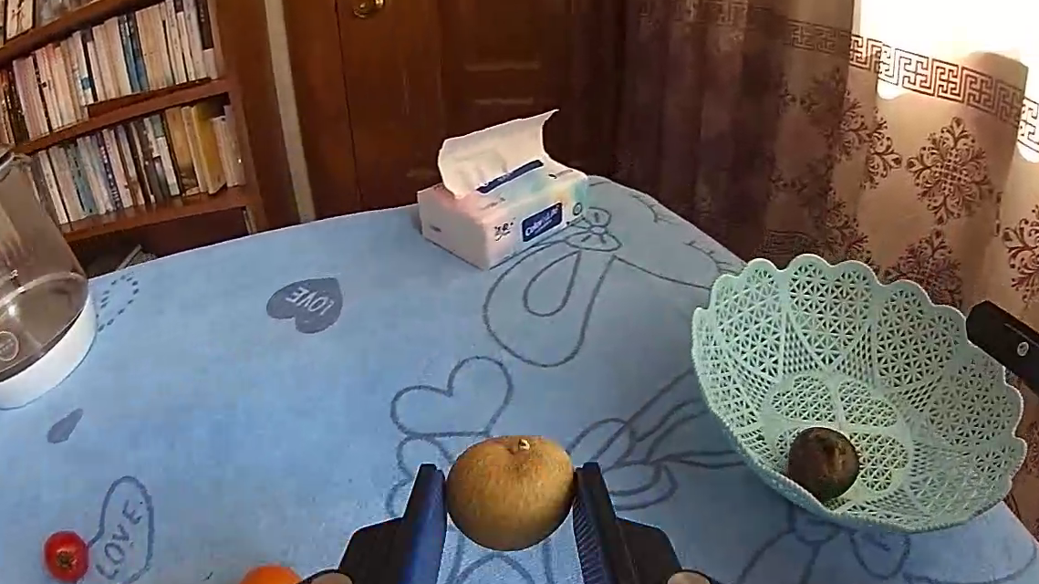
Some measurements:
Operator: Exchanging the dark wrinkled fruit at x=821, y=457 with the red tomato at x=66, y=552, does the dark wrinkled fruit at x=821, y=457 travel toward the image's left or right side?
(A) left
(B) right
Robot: (A)
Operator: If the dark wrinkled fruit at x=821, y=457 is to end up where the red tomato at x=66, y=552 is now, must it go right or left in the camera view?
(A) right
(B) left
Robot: (B)
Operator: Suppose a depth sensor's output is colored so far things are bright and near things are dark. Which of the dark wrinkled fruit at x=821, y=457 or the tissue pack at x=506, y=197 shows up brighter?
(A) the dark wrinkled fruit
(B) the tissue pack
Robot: (B)
